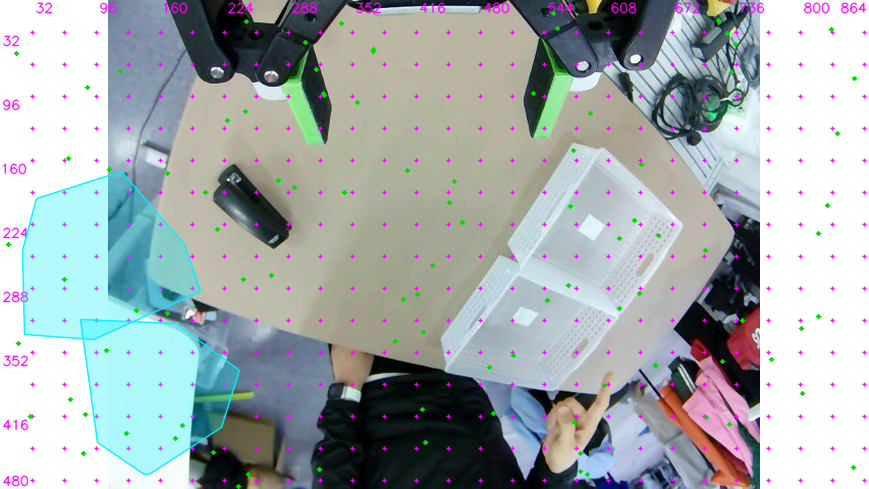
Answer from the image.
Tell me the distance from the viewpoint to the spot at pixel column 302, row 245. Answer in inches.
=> 19.9 in
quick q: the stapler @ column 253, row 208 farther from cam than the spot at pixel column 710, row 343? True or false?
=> false
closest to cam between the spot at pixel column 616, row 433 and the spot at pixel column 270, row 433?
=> the spot at pixel column 270, row 433
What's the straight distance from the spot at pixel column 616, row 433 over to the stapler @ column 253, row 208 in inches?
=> 147.7 in
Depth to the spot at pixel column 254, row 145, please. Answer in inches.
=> 16.7 in
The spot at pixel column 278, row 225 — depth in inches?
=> 17.8 in
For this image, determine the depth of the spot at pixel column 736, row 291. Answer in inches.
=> 94.5 in
